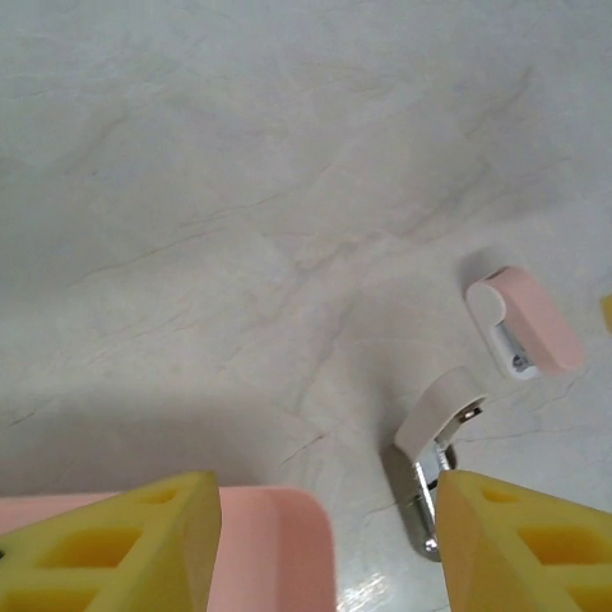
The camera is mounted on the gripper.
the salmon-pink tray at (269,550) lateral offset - 25 mm left
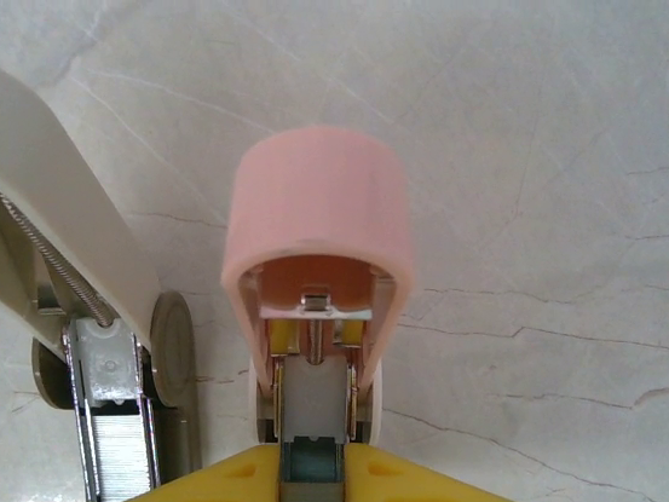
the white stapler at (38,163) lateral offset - 35 mm left
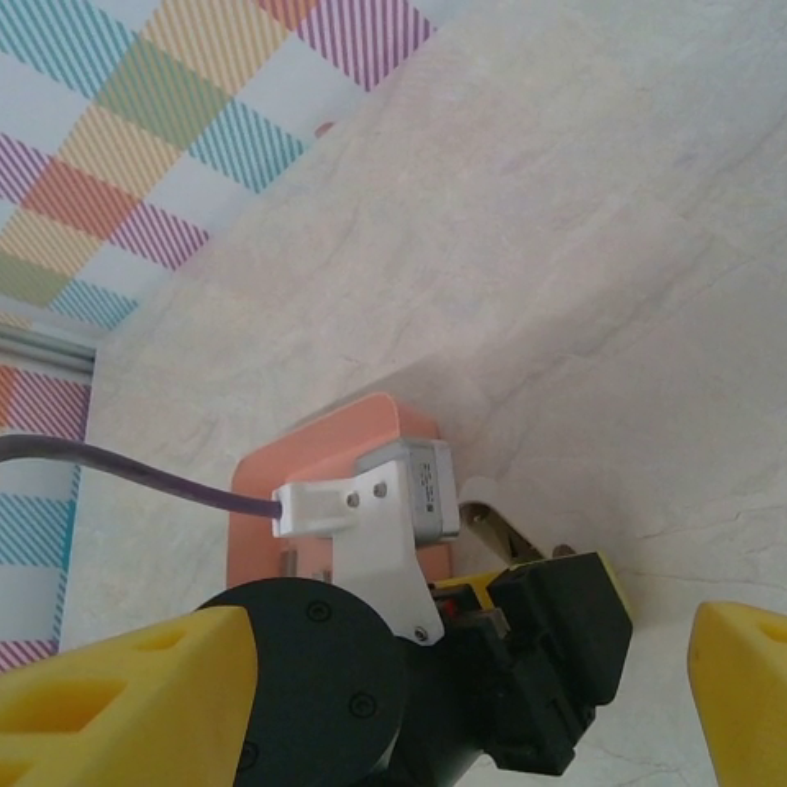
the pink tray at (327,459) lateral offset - 101 mm left
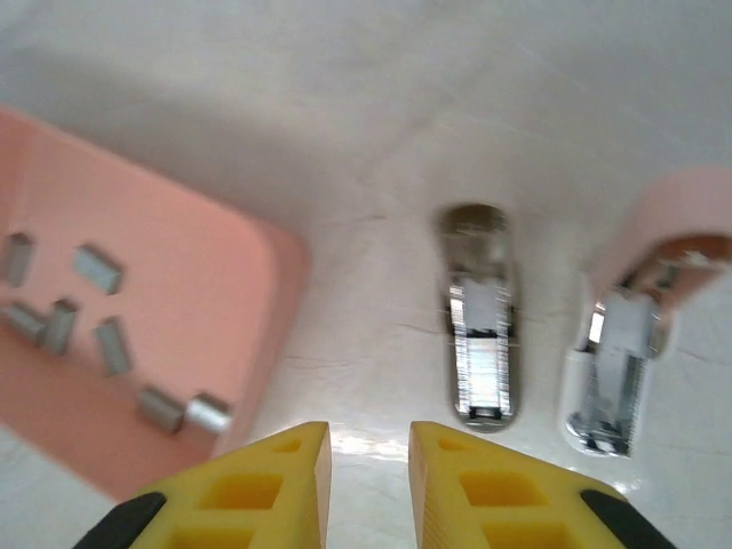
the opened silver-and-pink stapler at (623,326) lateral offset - 82 mm right
